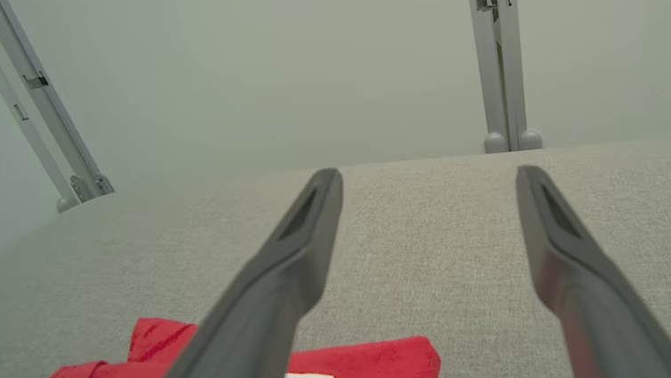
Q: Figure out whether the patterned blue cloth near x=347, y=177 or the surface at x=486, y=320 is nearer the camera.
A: I don't see the patterned blue cloth anywhere in the frame.
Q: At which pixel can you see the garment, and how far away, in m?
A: x=404, y=366, 0.218m
